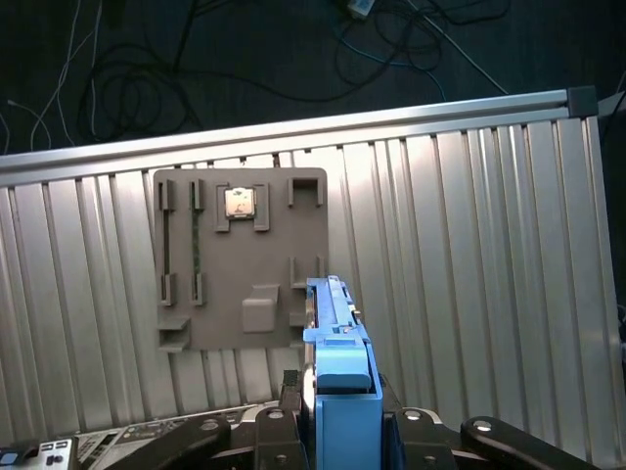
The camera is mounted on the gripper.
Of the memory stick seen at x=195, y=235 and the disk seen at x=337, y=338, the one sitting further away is the memory stick.
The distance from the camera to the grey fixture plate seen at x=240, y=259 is 464 millimetres.
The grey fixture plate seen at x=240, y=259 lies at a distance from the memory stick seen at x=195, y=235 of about 60 millimetres.
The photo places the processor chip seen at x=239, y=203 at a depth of 452 millimetres.
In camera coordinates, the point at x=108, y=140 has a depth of 1289 millimetres.
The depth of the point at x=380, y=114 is 481 millimetres.
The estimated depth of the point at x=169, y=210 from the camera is 448 millimetres.
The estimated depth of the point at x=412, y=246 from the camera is 487 millimetres.
